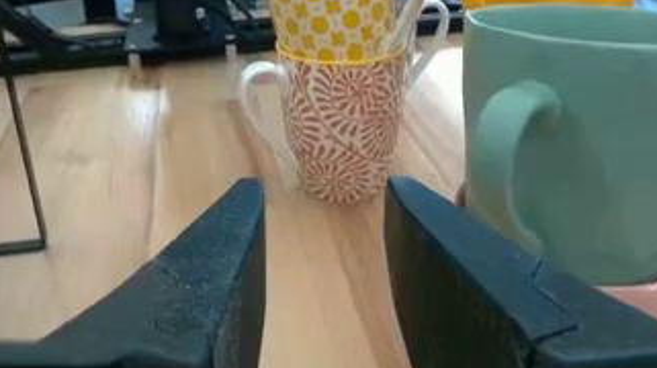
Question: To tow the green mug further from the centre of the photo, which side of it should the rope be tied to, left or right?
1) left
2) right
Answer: 2

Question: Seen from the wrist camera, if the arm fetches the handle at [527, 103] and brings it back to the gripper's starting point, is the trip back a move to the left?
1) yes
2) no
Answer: 1

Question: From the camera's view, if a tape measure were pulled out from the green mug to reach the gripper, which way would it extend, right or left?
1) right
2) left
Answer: 2

